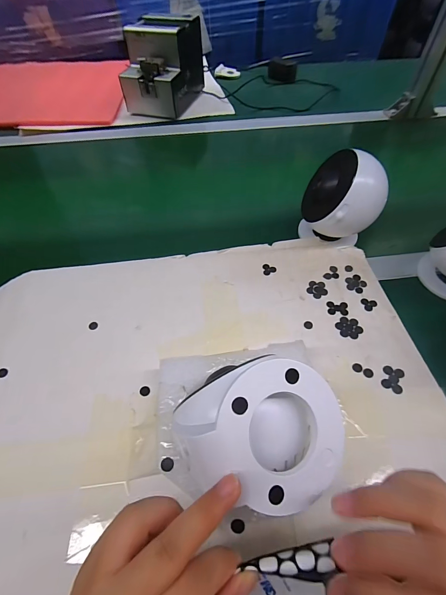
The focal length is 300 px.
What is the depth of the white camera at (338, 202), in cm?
40.4
